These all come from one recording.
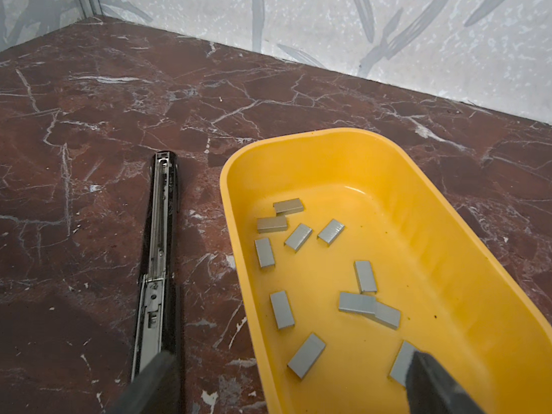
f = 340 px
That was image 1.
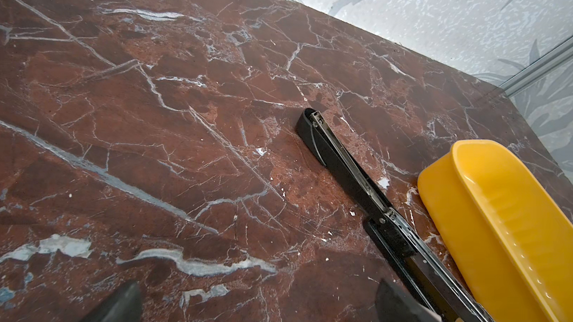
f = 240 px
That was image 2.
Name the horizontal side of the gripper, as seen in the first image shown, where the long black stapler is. Left.
